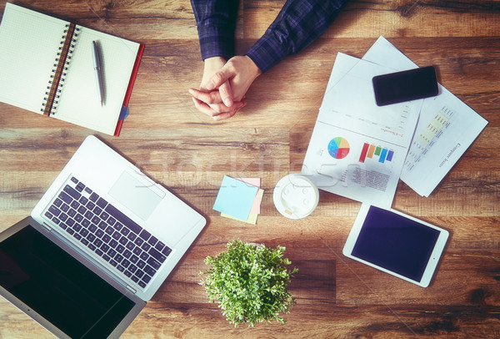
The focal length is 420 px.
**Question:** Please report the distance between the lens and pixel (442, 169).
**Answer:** 0.917 m

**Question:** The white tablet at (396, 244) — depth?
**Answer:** 0.915 m

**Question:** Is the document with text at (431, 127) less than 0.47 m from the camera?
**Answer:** no

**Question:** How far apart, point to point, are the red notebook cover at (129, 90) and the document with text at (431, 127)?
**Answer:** 0.667 m

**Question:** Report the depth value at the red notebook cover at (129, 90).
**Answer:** 0.936 m

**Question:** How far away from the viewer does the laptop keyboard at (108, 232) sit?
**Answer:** 0.907 m

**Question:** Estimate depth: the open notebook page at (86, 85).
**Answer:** 0.936 m

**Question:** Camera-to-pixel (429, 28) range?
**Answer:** 0.915 m

